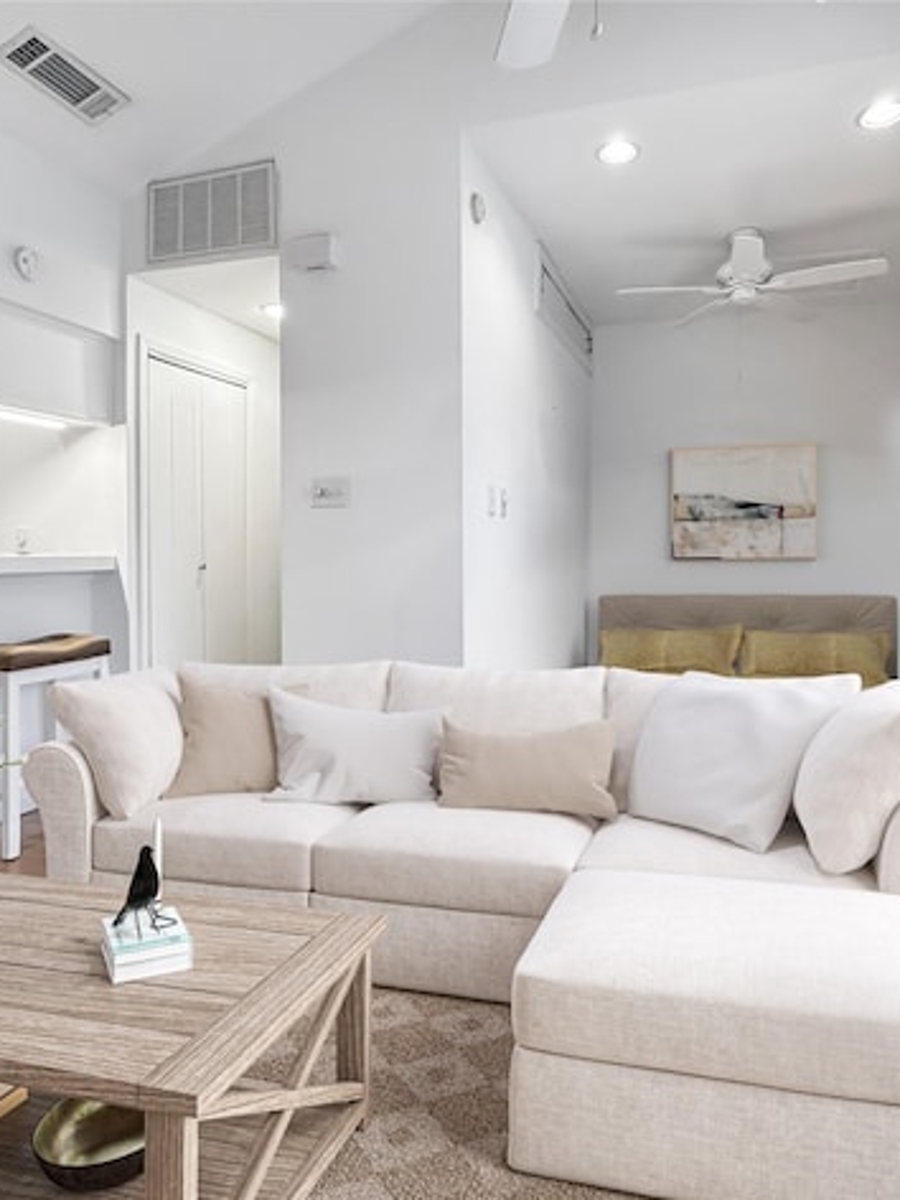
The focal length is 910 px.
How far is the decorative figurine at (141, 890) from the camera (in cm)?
147.1
